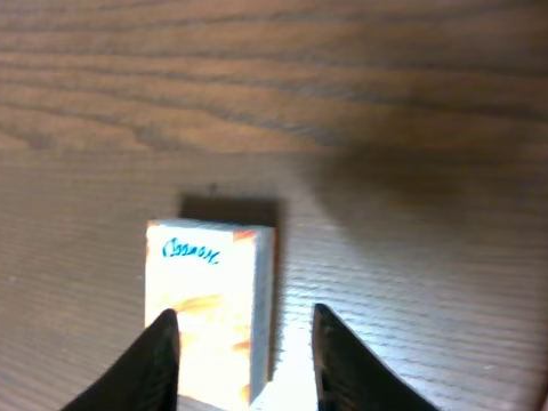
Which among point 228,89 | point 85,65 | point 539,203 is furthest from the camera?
point 85,65

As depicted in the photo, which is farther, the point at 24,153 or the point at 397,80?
the point at 24,153

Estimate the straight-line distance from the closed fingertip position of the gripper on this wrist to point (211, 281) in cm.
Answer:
4.9

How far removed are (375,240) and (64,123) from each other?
18.0 cm

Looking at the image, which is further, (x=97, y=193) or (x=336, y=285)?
(x=97, y=193)

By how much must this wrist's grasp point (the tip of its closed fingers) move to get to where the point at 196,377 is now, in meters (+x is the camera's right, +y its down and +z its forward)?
(-0.021, 0.033, 0.048)

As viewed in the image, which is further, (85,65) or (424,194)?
(85,65)

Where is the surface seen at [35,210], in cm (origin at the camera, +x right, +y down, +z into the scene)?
(-14.5, 0.3, 21.1)

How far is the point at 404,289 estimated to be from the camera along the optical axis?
0.152m

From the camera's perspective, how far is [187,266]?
0.472 ft

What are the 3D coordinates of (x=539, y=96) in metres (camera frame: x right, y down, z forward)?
(0.092, -0.038, 0.137)

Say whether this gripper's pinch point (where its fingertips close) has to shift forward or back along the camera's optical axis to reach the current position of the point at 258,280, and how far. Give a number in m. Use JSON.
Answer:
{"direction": "forward", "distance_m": 0.050}

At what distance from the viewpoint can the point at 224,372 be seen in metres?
0.141

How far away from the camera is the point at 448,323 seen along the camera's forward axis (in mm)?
148

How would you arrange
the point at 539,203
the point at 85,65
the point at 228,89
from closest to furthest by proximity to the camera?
1. the point at 539,203
2. the point at 228,89
3. the point at 85,65

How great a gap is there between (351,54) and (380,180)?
0.054 m

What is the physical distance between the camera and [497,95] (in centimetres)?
14.1

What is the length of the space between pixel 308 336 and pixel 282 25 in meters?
0.137

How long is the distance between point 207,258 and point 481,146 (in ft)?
0.361

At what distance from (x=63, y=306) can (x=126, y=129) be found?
0.111 metres

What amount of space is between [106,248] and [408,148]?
0.518 feet

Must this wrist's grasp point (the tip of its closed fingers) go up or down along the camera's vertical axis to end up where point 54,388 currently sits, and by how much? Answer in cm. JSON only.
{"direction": "down", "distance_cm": 7.7}

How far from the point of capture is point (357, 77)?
155mm

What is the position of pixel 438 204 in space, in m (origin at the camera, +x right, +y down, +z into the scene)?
(0.063, 0.000, 0.148)

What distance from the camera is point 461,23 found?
14.4cm

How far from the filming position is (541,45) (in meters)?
0.137

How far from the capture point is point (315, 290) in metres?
0.162
